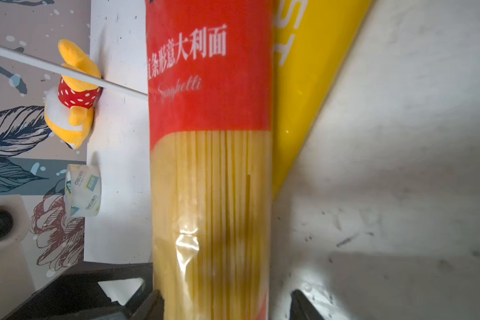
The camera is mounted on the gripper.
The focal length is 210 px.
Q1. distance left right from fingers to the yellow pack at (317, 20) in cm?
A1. right 4.0cm

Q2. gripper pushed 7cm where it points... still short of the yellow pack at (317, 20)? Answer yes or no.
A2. no

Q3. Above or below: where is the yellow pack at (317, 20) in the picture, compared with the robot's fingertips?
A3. above

